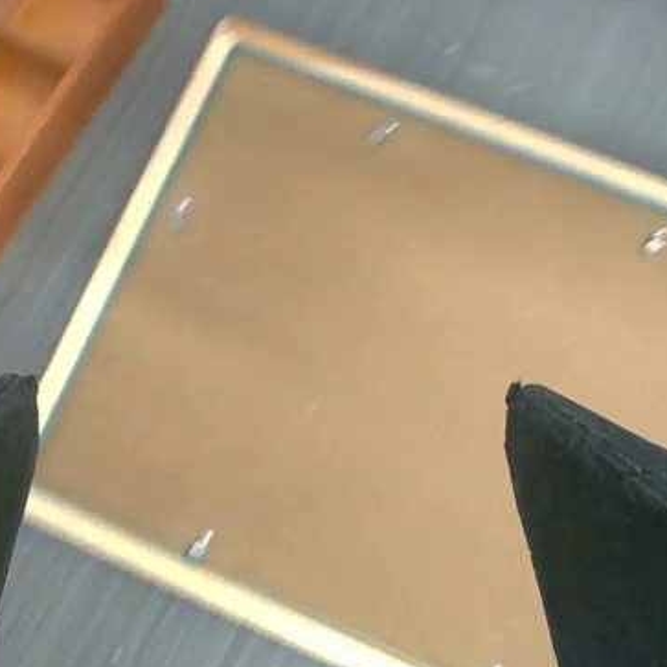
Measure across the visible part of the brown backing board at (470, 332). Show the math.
Real size ≈ 34.6 cm
Opposite edges: (344, 665), (545, 136)
Size in the image = √((545 − 344)² + (665 − 136)²) = 566 px
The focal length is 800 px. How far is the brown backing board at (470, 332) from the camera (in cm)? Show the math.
Distance from the camera = focal length × real size / size in the image = 800 × 34.6 / 566 = 48.9 cm
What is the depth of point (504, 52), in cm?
53.1
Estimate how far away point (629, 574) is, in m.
0.10
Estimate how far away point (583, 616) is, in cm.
11.1
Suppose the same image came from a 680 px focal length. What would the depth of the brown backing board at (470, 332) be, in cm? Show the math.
Distance from the camera = focal length × real size / size in the image = 680 × 34.6 / 566 = 41.6 cm
